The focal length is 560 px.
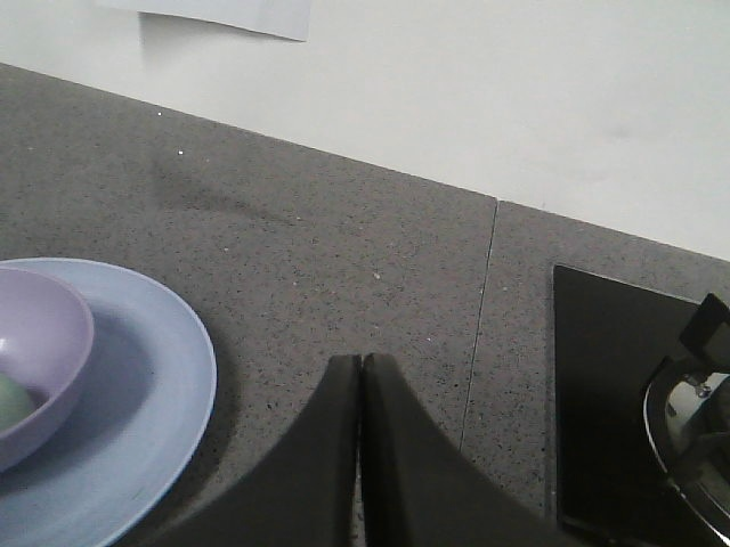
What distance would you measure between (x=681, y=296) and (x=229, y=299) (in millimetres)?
398

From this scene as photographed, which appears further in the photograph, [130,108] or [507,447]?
[130,108]

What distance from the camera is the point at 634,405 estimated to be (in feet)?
1.295

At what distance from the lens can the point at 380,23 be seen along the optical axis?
0.533 m

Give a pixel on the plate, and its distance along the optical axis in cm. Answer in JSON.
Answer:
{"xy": [160, 400], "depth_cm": 32.7}

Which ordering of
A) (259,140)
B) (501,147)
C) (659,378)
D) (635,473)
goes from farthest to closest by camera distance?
(259,140) → (501,147) → (659,378) → (635,473)

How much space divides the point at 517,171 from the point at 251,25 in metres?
0.304

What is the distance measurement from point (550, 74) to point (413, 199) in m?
0.171

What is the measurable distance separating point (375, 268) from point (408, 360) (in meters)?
0.103

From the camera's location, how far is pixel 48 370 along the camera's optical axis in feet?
1.068

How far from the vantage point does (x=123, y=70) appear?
0.630 metres

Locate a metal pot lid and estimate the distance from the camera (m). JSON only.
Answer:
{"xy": [691, 438], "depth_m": 0.361}

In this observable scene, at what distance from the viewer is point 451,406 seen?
373mm

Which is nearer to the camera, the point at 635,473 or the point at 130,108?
the point at 635,473

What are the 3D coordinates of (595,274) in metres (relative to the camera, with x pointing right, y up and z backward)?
(0.205, -0.015, -0.518)

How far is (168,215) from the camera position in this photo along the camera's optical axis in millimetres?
486

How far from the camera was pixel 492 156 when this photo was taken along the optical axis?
22.77 inches

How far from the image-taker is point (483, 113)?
55.6cm

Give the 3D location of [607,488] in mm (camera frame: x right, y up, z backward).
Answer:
(140, -137, -338)
